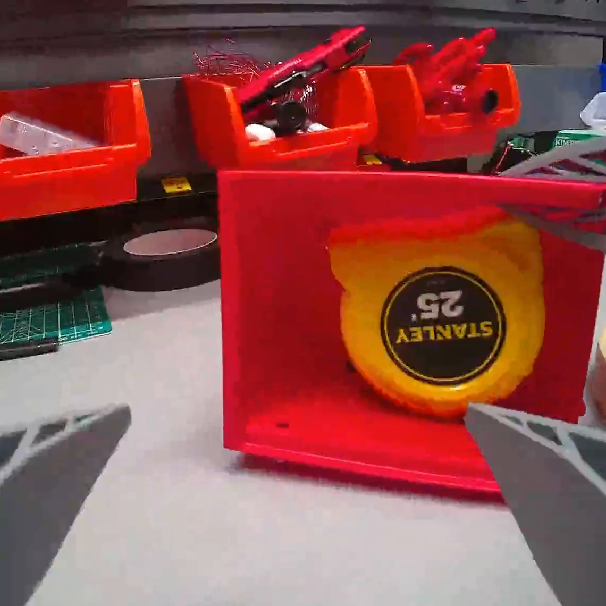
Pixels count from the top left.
Suppose a depth sensor read the yellow plastic tape measure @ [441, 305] as exactly as far away as the black tape roll, and the reading for the black tape roll was accurate. Was the reading for the yellow plastic tape measure too low or too high?

too high

To place a cup beside the black tape roll on the side away from the yellow plastic tape measure, should it go right or left of the black tape roll in the image?

left

Sweeping your eyes across this photo in one direction, from which side, left or right, should you start so that the black tape roll is seen before the yellow plastic tape measure?

left

On a centred gripper, which side is a bumper pad against the red storage box @ [72, 181] least needed, right or left?

right

